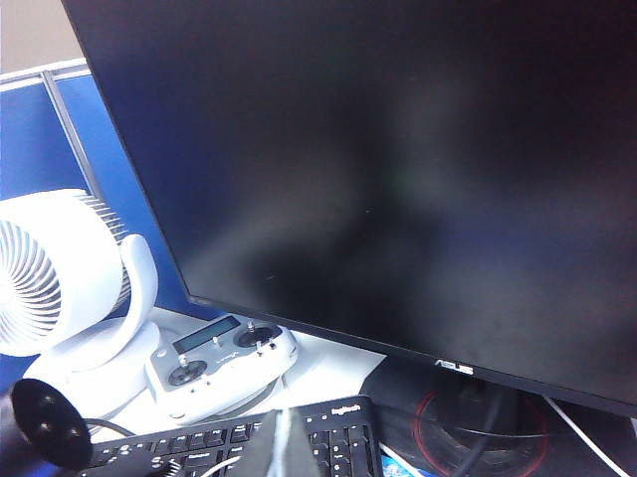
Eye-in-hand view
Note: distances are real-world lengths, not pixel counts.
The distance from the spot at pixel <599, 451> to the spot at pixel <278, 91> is 15.0 inches.
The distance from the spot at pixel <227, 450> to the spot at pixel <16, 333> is 12.7 inches.
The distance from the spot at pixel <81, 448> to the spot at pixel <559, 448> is 15.0 inches.
